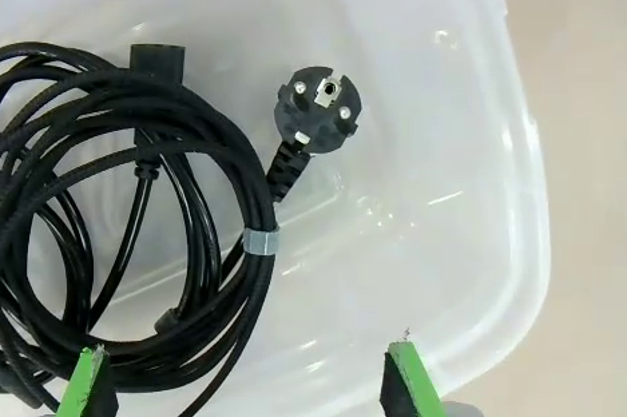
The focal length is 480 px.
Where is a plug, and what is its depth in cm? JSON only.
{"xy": [320, 106], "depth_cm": 18.7}
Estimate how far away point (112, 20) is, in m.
0.202
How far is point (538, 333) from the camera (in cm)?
31.1
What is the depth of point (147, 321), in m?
0.260
